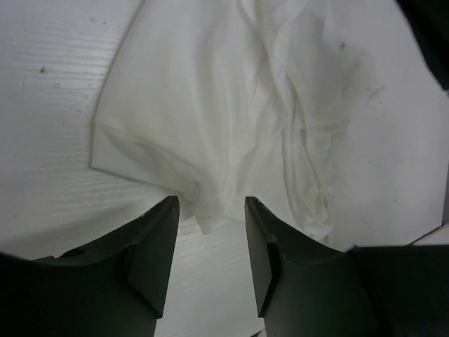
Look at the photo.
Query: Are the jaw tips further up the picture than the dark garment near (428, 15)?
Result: No
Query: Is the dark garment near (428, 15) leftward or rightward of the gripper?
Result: Right
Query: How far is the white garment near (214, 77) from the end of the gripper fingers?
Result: 3.7 in
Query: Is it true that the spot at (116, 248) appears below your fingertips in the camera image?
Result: Yes
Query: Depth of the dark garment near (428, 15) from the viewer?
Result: 6.7 in
